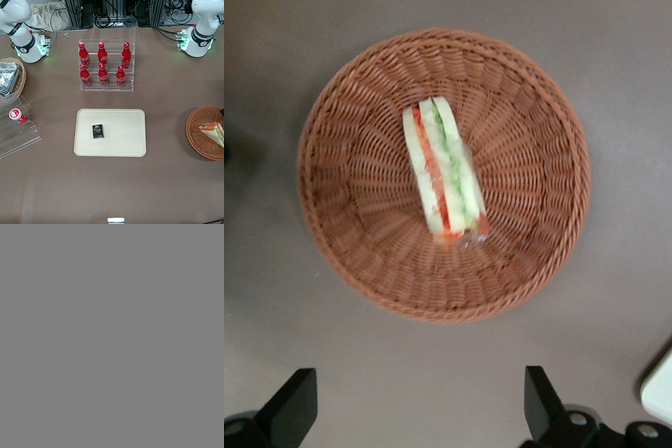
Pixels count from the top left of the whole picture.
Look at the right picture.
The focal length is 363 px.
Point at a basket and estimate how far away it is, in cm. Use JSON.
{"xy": [339, 233], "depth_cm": 39.6}
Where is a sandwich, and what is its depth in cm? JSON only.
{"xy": [443, 170], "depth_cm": 31.3}
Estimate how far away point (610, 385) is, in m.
0.485
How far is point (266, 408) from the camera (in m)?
0.110
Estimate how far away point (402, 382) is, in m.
0.493
